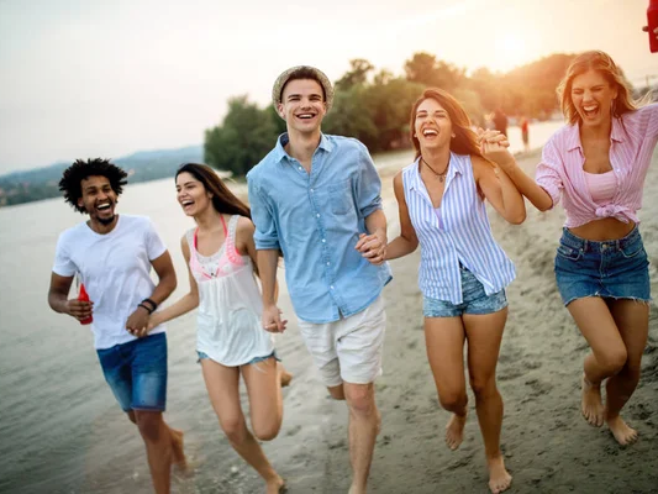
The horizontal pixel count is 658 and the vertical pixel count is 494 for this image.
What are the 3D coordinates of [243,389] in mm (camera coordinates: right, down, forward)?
(-1108, 1853, 6624)

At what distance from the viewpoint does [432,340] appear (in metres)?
3.23

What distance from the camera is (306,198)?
3354 mm

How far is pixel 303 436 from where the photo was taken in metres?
5.01

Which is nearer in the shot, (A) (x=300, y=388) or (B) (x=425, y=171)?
(B) (x=425, y=171)

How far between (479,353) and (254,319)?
1.63 meters

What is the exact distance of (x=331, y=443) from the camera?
4.73 meters

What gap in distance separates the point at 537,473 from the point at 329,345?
1.61 meters

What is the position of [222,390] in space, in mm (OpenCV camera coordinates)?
(-781, 1058, 3749)

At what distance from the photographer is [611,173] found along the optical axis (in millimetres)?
3158

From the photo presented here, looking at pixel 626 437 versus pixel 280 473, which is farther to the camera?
pixel 280 473

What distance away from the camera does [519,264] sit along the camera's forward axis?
763 centimetres

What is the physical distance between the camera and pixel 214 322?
3.76 meters

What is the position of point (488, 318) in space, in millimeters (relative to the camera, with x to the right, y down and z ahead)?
(972, 433, 3102)

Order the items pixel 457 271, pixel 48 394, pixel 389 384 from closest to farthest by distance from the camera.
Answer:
1. pixel 457 271
2. pixel 389 384
3. pixel 48 394

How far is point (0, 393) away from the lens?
342 inches

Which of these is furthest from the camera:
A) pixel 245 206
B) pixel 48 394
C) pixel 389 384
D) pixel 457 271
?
pixel 48 394

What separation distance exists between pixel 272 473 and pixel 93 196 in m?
2.64

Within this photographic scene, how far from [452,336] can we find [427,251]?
56 centimetres

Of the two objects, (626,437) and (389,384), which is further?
(389,384)

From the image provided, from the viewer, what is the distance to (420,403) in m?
4.88

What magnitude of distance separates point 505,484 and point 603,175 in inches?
81.5

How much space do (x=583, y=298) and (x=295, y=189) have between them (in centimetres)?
196
